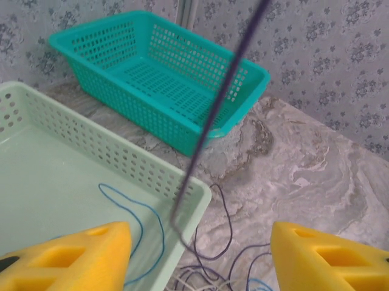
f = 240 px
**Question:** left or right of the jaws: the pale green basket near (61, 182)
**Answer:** Left.

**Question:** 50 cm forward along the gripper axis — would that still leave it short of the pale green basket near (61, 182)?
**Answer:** No.

